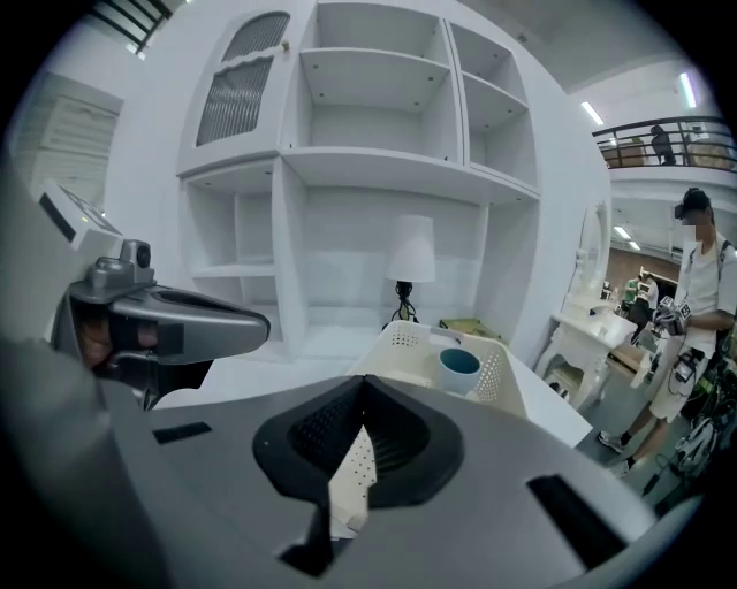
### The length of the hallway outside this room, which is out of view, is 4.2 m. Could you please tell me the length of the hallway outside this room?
The hallway outside this room is 4.2 m long.

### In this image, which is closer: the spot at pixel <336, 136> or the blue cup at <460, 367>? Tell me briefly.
It looks like the blue cup at <460, 367> is nearer.

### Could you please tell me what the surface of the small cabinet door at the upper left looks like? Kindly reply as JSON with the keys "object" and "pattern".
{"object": "cabinet door panel", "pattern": "vertical ribs"}

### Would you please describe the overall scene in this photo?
A gripper is in the foreground, facing a white shelving unit with mostly empty compartments, a lamp and a light-coloured basket. To the right there is a white dressing table with a mirror, and a person in light clothing and a dark cap is standing. Farther back are more people and an upper level with a dark railing.

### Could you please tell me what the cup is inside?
A cream plastic basket.

